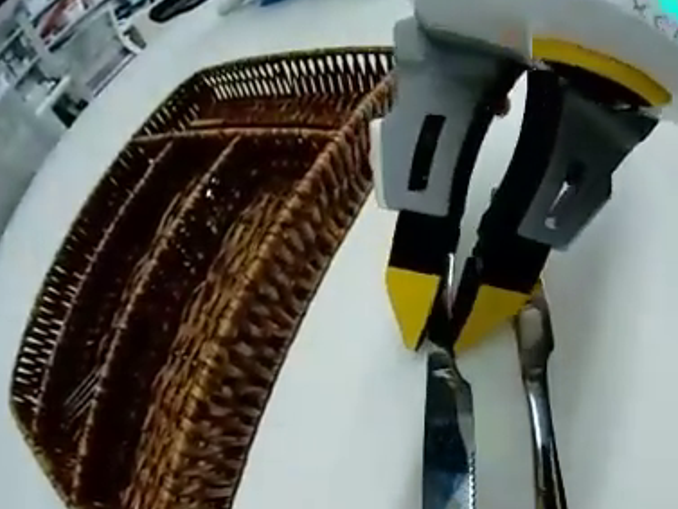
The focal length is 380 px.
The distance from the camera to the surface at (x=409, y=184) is 4.5 in.
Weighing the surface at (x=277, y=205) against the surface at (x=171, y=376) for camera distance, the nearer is the surface at (x=171, y=376).
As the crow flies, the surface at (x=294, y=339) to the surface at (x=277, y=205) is 3.6 in.
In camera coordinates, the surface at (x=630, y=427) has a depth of 4.8 in.
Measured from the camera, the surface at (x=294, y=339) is 8.0 in away.
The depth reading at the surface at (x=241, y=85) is 13.6 in.
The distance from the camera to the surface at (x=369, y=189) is 9.4 in.
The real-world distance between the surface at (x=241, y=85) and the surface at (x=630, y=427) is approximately 16.1 in.
